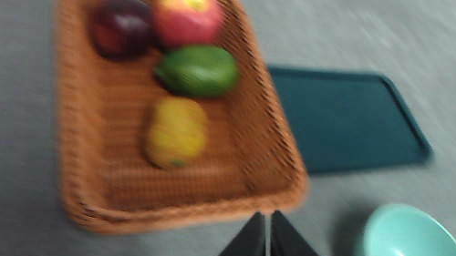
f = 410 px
Q1. Is the green fruit seen at (202, 71) the wrong answer to 'which is more to the right in this image, the green fruit seen at (202, 71) or the red fruit seen at (122, 32)?'
A1. No.

Q2. An arrow in the image starts at the green fruit seen at (202, 71) and ends at the red fruit seen at (122, 32). Ignoring vertical movement, which way does it point, left or right?
A2. Left.

